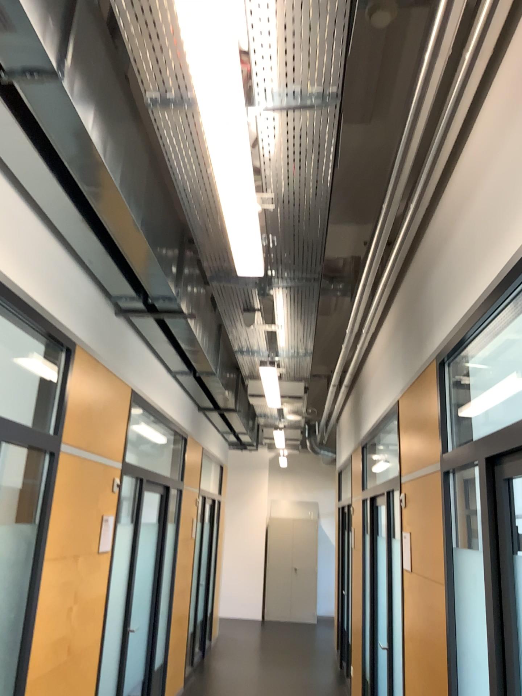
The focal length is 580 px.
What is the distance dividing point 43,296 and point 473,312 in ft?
5.80

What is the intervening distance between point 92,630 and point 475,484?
2.40 metres

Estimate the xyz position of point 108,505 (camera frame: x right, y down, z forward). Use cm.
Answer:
(-93, 101, 357)

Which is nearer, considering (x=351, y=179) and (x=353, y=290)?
(x=351, y=179)

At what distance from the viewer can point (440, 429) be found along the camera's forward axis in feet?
8.81

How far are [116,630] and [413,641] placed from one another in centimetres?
190

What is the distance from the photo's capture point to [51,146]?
6.57ft

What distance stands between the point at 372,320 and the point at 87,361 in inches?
89.7

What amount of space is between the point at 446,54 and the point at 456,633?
87.9 inches

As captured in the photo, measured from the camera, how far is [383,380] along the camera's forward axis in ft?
14.8

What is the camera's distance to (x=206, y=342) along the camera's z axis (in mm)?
4504

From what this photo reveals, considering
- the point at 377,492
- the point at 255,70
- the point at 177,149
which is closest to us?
the point at 255,70

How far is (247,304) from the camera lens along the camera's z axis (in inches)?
157

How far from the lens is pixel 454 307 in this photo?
2.49 meters

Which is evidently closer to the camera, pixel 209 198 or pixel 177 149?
pixel 177 149

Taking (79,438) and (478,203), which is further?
(79,438)

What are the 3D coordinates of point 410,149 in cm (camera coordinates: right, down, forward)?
(64, -81, 247)

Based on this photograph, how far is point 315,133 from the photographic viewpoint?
226 cm

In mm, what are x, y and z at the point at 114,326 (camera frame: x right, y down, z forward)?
(-899, -88, 3592)

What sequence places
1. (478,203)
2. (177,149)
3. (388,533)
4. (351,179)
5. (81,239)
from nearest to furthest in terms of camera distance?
(478,203) → (177,149) → (81,239) → (351,179) → (388,533)

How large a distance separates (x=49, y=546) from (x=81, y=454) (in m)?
0.55

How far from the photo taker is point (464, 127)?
7.81ft

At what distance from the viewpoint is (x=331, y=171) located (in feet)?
8.98
